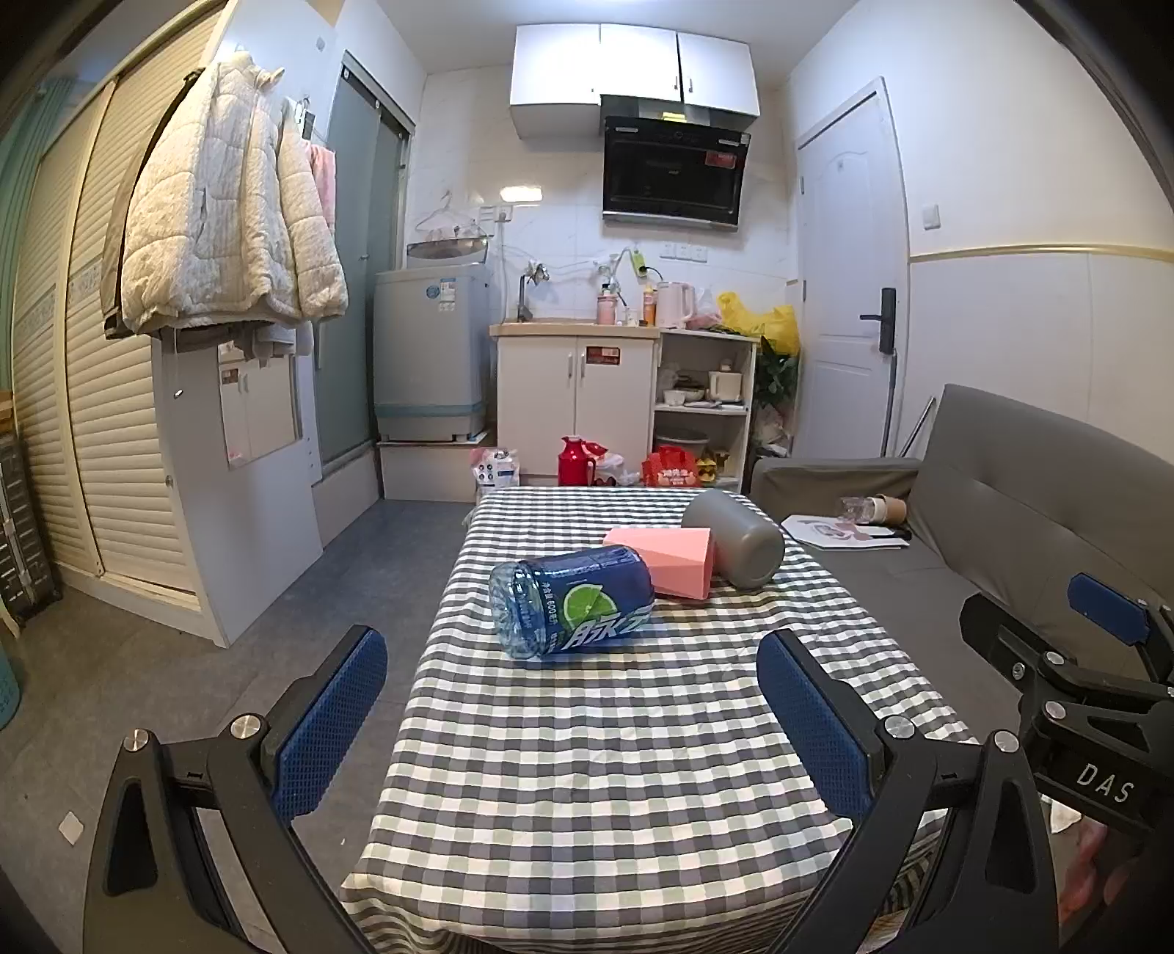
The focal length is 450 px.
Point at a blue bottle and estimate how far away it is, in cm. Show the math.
Location: (572, 601)
Opposite edges: (493, 614), (651, 588)
Size in pixels = √((651 − 493)² + (614 − 588)²) = 160 px
Real size ≈ 11.6 cm
Depth = focal length × real size / size in pixels = 450 × 11.6 / 160 = 32.6 cm
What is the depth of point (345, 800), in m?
0.61
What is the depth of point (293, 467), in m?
1.32
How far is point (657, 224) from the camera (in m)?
2.05
